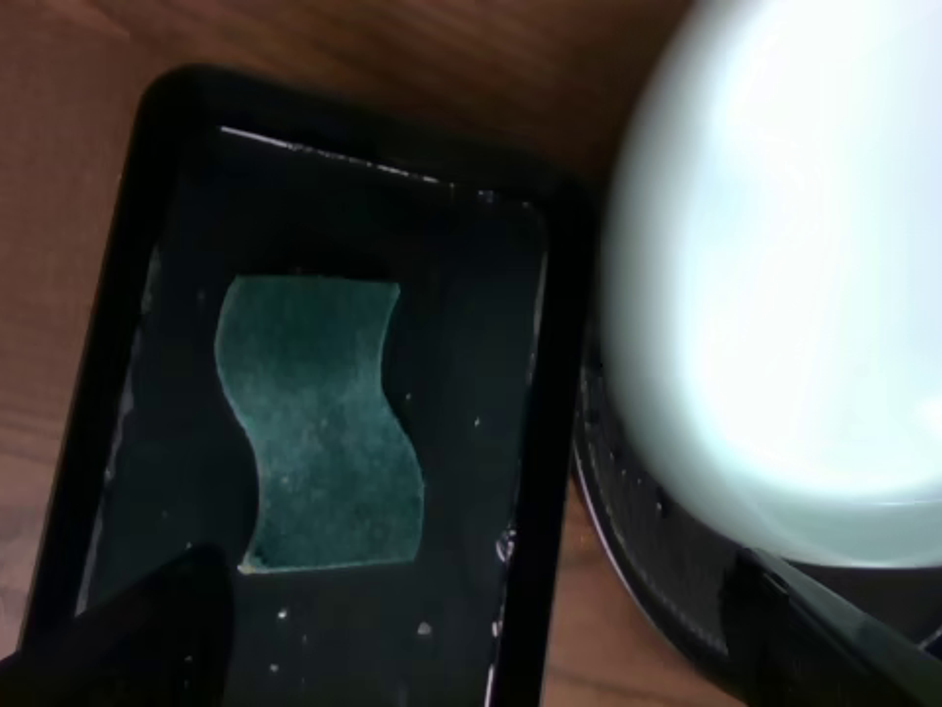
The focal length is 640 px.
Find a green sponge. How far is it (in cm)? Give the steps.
Location: (318, 425)
Endpoints: (301, 275), (337, 566)
Span in pixels = sqrt((337 - 301)**2 + (566 - 275)**2) = 293 px
Physical span ~ 12.4 cm
Distance from the camera = focal length * physical span / span in pixels = 640 * 12.4 / 293 = 27.1 cm
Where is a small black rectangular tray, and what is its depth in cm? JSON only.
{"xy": [104, 374], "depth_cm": 24.6}
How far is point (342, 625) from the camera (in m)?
0.268
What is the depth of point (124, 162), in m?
0.257
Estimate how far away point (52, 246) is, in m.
0.249
